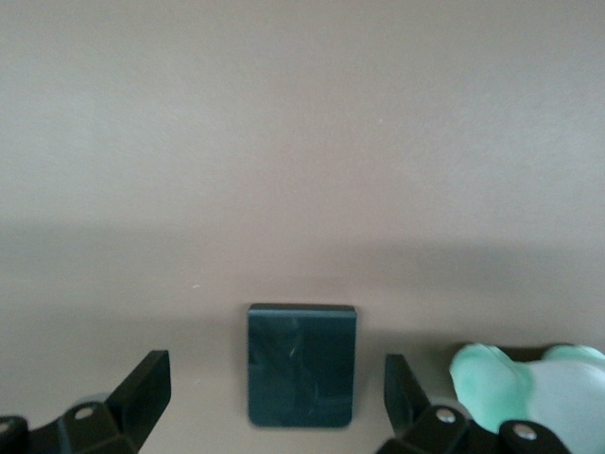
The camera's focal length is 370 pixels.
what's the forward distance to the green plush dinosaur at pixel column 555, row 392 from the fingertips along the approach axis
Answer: about 20 millimetres
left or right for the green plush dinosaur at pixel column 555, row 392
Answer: right
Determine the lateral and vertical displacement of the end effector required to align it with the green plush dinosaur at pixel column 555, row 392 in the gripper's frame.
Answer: right: 141 millimetres, then down: 28 millimetres
